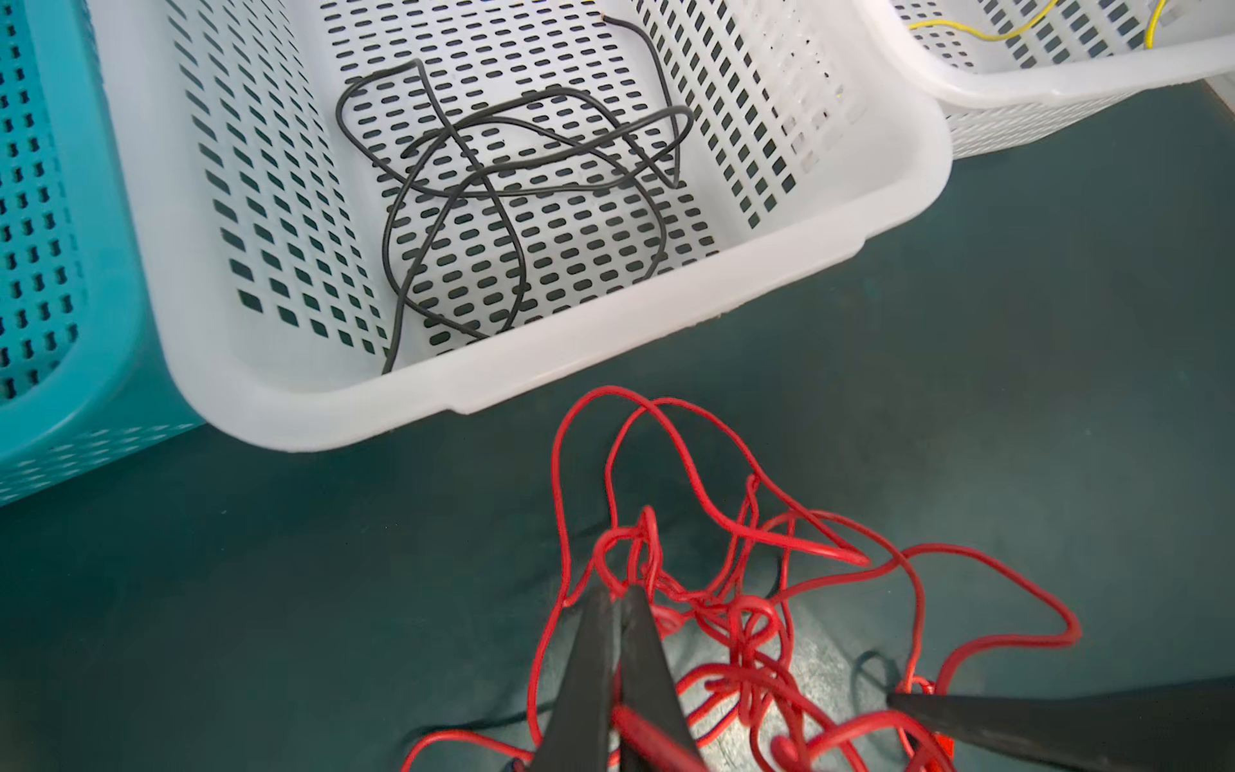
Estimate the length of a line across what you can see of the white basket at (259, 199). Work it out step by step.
Actual size ≈ 22.9 cm
Edges: (136, 225), (893, 225)
Size in pixels = 893 - 136 = 757 px
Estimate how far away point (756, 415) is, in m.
0.235
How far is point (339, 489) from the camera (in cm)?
20.2
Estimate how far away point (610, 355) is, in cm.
12.6
